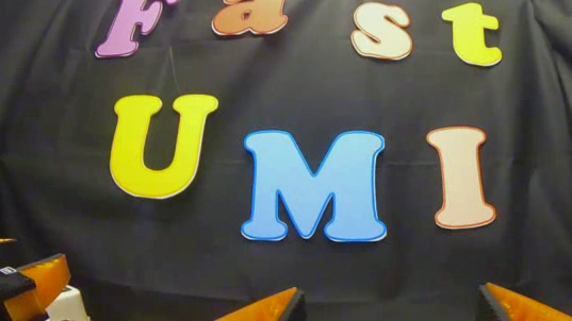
- Need depth of the point at (490, 39) from the camera.
1. 86 cm
2. 46 cm
- 1
- How far is it from the point at (454, 200) over to the point at (206, 163)?
1. 127 cm
2. 28 cm
3. 60 cm
4. 13 cm
- 3
- If you measured straight from the point at (458, 166) to the point at (112, 229) with a ruler, what would you get?
1. 170 cm
2. 24 cm
3. 89 cm
4. 47 cm
- 3
- What's the camera's distance to the point at (458, 166)?
1. 180 cm
2. 279 cm
3. 116 cm
4. 75 cm
- 4
